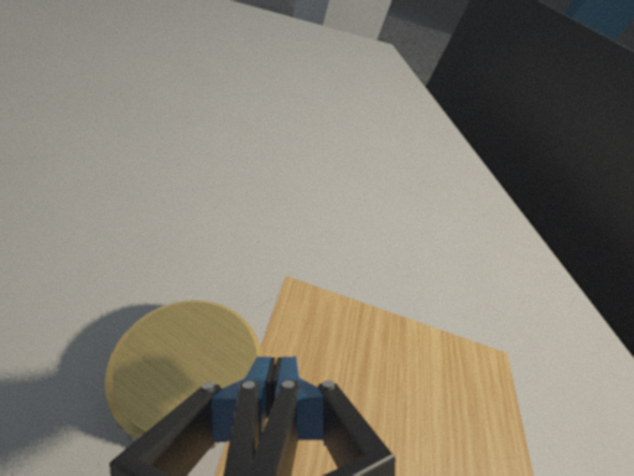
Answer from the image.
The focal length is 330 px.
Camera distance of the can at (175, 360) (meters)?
Approximately 0.190 m

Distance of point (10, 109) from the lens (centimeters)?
Approximately 33.4 cm

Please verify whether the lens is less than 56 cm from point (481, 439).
Yes

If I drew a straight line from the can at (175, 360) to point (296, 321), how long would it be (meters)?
Approximately 0.100 m

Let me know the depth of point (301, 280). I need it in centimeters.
Approximately 29.5 cm

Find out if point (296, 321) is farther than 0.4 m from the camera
No

